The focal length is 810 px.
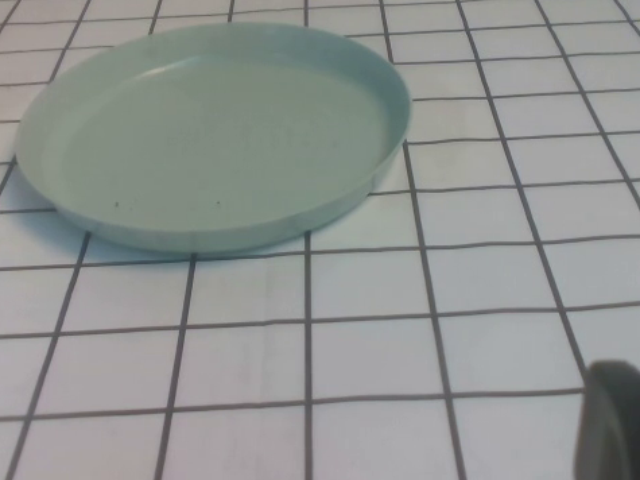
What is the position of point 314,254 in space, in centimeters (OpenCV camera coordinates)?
(-0.2, 0.6, 35.9)

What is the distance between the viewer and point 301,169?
0.40 metres

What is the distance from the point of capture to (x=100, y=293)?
347 millimetres

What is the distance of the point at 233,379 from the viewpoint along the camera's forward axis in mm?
306

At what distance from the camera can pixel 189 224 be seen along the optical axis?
1.228ft

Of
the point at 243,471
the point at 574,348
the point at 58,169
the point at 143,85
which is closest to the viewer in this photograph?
the point at 243,471

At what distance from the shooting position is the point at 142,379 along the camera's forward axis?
309 mm

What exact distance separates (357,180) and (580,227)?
0.346ft

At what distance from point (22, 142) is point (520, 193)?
0.787 ft

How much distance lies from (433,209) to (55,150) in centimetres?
19.1

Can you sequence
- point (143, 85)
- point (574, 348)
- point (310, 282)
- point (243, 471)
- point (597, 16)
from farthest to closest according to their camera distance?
point (597, 16), point (143, 85), point (310, 282), point (574, 348), point (243, 471)

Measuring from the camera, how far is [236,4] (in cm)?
55.3

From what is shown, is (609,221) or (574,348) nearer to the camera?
(574,348)

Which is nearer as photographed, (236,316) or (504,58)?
(236,316)

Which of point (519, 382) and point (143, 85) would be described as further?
point (143, 85)

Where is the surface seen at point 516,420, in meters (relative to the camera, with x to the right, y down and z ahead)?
(0.070, 0.064, 0.286)

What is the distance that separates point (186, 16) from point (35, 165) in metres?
0.19

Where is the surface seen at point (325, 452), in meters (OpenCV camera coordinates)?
(0.002, 0.073, 0.279)

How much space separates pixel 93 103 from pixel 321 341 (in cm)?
21.0

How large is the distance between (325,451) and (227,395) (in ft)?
0.15

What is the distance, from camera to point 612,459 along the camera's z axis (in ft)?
0.28

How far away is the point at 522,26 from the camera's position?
0.52 metres

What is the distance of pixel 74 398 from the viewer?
304 millimetres
